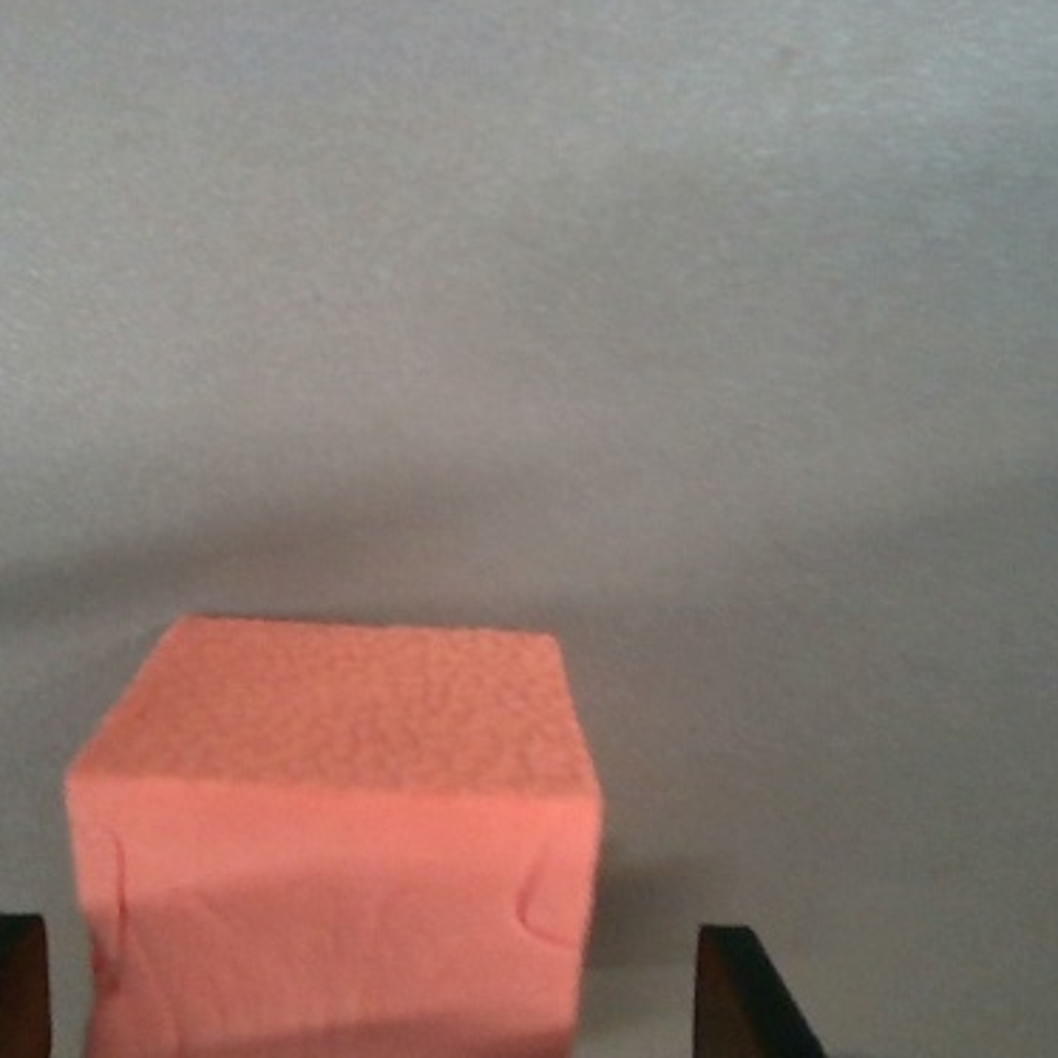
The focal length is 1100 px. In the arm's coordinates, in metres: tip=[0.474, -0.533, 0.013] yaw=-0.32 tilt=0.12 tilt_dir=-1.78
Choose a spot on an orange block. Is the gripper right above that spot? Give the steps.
Orange block: pixel (336, 957)
Spot straight below the gripper: (373, 986)
Gap right in the image ≈ -0.001 m
Gap up in the image ≈ 0.028 m
Image right, in the arm's axes = (cos(yaw), sin(yaw)) = (cos(-0.32), sin(-0.32)) = (0.949, -0.315)
Image up, in the arm's axes = (-sin(yaw), cos(yaw)) = (0.315, 0.949)
Move = gap right × image right + gap up × image up = -0.001 × (0.949, -0.315) + 0.028 × (0.315, 0.949) = (0.008, 0.027) m
New position = tip + move = (0.474, -0.533) + (0.008, 0.027) = (0.482, -0.506) m
Distance to move = √(0.008² + 0.027²) = 0.028 m
Lined up (within 0.02 m)? 0.028 ≥ 0.02, so no
